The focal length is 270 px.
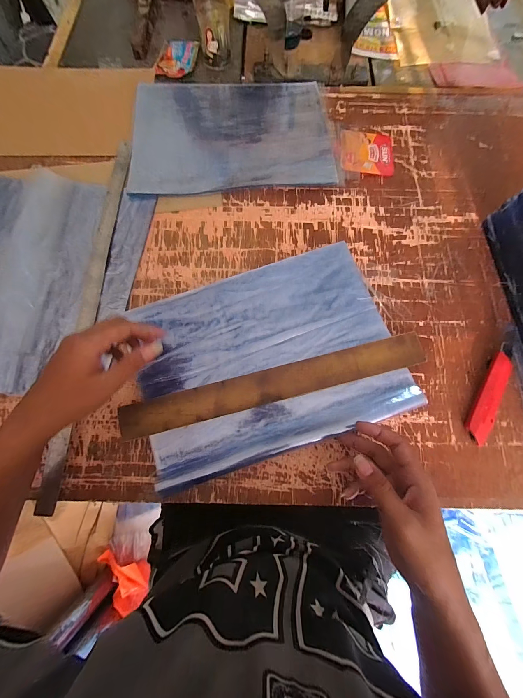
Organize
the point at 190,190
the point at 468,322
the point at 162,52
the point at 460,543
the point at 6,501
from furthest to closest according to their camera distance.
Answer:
the point at 460,543, the point at 162,52, the point at 190,190, the point at 468,322, the point at 6,501

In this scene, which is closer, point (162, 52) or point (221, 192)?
point (221, 192)

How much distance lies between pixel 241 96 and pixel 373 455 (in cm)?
69.8

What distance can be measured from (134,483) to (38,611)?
3.065ft

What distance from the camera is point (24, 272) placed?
41.6 cm

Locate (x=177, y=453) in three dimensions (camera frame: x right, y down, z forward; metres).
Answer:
(-0.113, 0.141, 0.366)

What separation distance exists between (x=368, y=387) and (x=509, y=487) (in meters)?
0.23

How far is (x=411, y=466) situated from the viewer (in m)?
0.29

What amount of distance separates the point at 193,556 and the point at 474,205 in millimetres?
761

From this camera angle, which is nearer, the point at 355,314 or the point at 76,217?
the point at 355,314

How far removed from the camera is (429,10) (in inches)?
26.25

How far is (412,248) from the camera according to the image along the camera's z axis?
0.46 meters

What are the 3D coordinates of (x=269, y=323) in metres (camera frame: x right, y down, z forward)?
(0.012, -0.039, 0.409)

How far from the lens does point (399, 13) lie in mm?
665

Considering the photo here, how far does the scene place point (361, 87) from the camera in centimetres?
56.7

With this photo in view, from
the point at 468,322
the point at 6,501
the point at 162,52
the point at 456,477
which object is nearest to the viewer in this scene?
the point at 6,501

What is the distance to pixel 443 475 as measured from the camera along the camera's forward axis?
1.212ft

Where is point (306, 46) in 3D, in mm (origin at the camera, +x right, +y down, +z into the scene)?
(103, -700, 626)

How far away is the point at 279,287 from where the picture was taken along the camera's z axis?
1.382 feet

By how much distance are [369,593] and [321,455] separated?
1.007ft

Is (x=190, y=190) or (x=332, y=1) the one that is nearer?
(x=190, y=190)

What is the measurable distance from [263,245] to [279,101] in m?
0.32

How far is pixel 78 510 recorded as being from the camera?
3.559 feet
